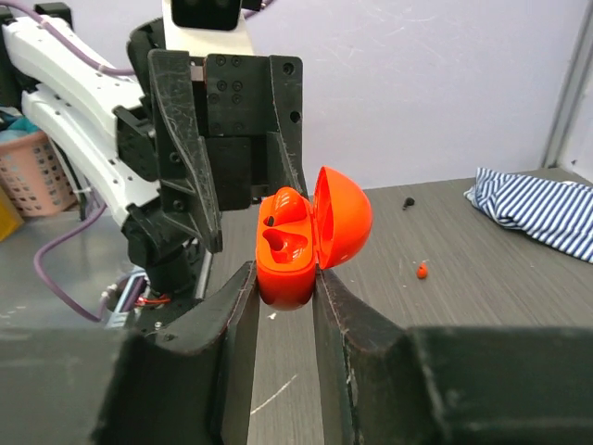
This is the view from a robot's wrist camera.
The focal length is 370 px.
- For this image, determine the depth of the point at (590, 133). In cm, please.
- roughly 70.4 centimetres
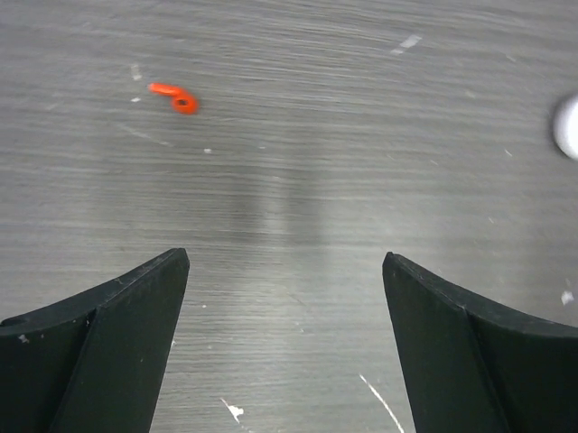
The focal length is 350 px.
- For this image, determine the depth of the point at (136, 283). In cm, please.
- roughly 10.2 centimetres
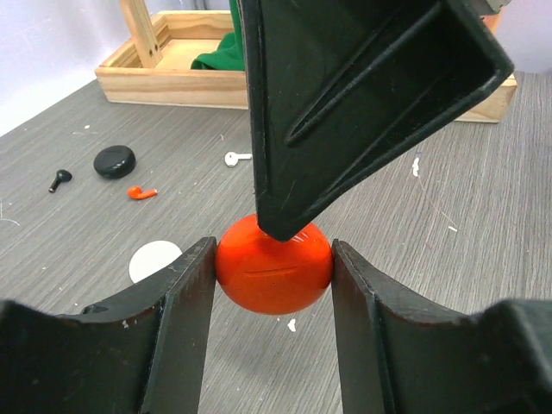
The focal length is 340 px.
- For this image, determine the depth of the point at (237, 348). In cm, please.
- roughly 26.8 centimetres
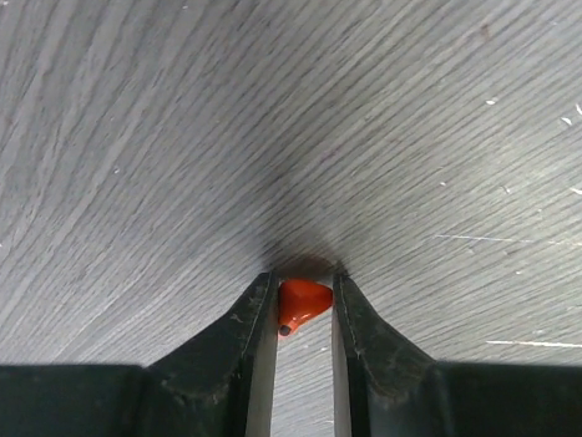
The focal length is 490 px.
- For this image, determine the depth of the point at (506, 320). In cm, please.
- roughly 15.5 centimetres
